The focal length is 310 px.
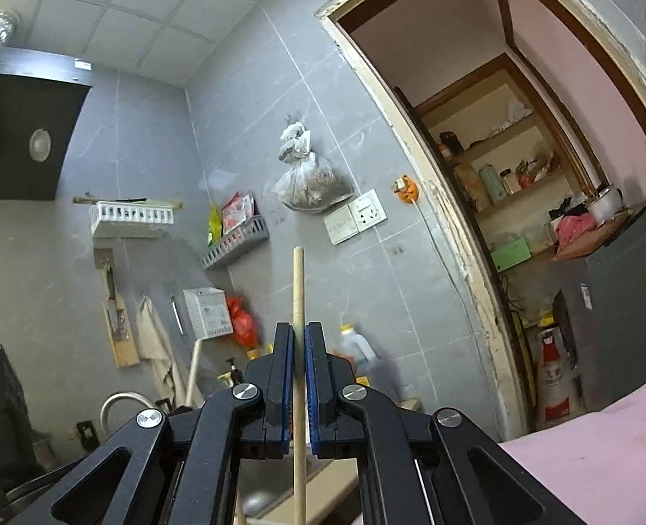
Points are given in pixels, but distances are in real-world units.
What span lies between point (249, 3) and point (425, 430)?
4.859ft

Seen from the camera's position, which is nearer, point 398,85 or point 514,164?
point 514,164

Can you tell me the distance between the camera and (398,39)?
4.786 ft

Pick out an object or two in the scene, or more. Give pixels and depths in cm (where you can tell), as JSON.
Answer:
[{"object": "doorway", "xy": [522, 218], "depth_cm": 159.3}, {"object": "pink tablecloth", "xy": [622, 458]}]

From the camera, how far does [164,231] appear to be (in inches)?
33.65

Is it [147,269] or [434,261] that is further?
[147,269]

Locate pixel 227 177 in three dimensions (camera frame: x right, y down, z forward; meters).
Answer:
(-0.351, -0.316, 1.070)

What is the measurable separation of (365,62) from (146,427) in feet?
3.121

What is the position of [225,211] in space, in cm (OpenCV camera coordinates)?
(-32.7, -17.0, 98.7)

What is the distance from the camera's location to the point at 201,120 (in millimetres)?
1166

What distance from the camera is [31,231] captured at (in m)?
0.546

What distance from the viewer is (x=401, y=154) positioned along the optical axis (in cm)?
71.5

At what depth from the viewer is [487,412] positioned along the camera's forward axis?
0.610 metres

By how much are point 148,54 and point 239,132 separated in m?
0.639

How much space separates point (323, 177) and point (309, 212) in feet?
0.356

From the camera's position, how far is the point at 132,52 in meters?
0.911

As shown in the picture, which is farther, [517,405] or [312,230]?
[312,230]

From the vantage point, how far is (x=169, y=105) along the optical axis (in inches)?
44.76
